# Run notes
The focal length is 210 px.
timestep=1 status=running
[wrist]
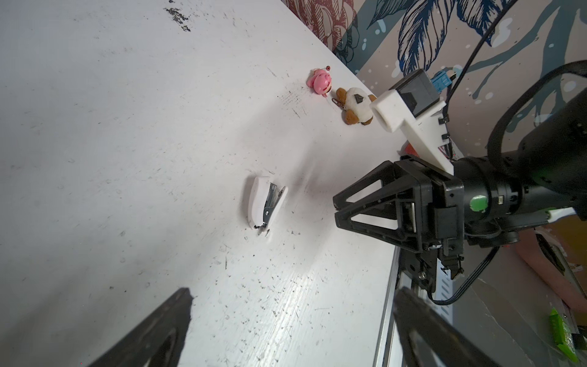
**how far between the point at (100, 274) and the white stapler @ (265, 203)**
156 millimetres.

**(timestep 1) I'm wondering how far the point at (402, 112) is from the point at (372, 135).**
277 millimetres.

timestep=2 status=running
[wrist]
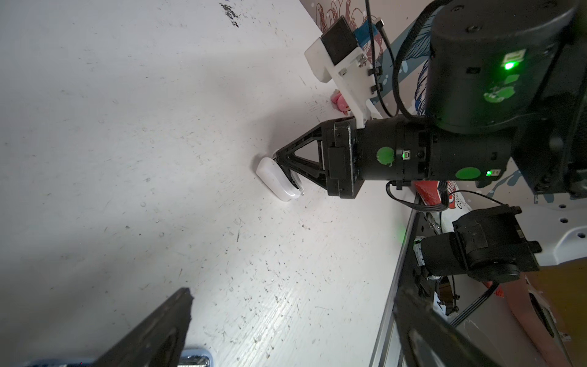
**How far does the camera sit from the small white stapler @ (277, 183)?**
251 millimetres.

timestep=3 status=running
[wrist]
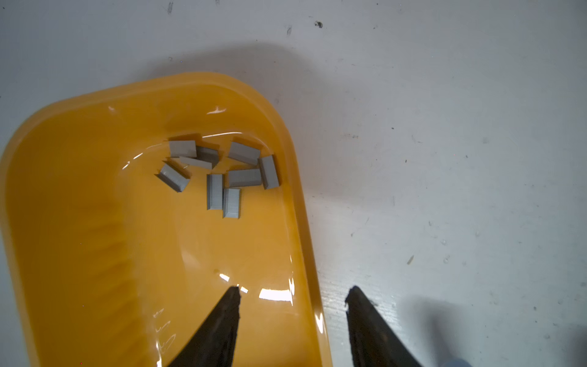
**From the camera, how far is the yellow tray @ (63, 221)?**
135 millimetres.

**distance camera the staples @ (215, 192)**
172 millimetres.

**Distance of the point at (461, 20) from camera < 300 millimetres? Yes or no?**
Yes.

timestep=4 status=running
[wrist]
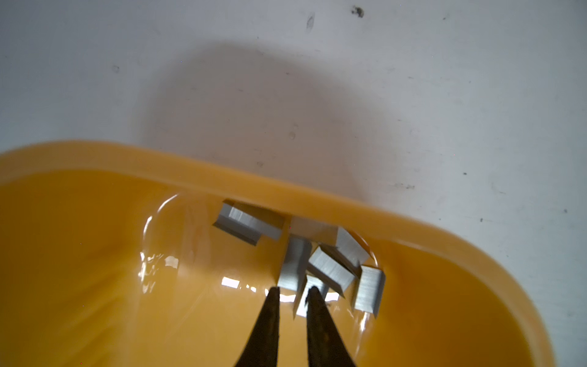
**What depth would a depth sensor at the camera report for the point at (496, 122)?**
109 millimetres.

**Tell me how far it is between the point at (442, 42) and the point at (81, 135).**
190 millimetres.

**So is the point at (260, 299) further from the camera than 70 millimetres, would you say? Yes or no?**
Yes.

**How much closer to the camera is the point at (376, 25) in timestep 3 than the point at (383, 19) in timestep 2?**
340 millimetres.

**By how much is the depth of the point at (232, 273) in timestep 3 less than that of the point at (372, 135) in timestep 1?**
266 millimetres.

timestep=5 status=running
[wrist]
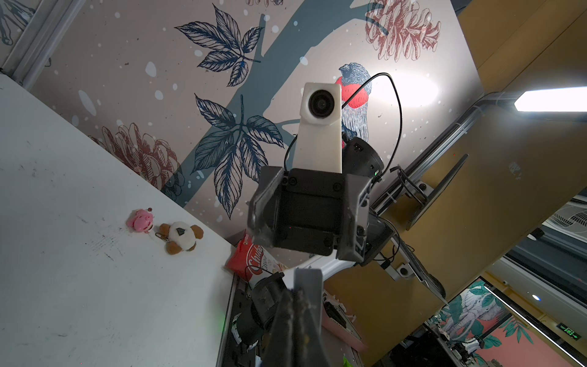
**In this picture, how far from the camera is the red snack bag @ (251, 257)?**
622 millimetres.

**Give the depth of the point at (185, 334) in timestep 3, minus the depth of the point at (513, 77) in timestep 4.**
73 millimetres.

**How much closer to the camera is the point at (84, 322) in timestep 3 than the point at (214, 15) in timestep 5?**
392 millimetres.

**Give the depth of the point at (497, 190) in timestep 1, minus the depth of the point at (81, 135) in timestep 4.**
73 millimetres.

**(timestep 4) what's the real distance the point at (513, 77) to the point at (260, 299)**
175 millimetres.

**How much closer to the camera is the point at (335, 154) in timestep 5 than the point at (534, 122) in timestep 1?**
265 millimetres.

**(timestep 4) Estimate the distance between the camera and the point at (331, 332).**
67 millimetres.

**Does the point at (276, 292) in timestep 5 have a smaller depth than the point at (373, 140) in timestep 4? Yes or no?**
No.

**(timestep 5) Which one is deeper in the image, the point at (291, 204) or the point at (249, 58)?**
The point at (249, 58).

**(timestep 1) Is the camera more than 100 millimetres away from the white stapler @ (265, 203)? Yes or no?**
Yes.

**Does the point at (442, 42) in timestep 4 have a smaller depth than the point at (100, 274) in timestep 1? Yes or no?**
Yes.

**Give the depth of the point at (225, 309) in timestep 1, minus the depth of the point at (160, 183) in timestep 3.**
27 millimetres.

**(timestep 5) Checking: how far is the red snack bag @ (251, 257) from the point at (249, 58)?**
532 millimetres.

